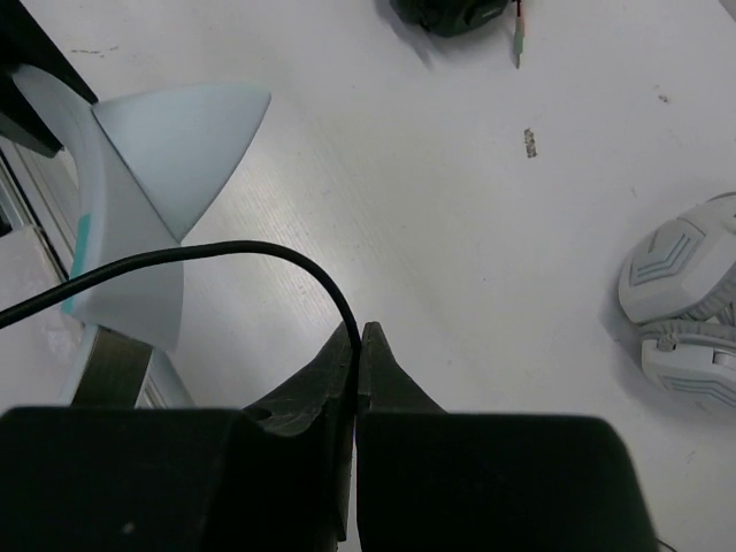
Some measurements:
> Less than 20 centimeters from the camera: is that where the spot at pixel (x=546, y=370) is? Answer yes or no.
No
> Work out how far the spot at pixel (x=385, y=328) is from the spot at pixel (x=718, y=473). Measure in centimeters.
About 32.5 centimeters
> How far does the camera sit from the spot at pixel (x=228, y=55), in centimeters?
About 42.5 centimeters
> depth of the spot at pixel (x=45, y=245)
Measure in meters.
About 0.370 meters
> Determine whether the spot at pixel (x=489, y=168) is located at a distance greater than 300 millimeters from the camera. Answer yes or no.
Yes
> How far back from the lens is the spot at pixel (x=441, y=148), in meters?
About 0.431 meters
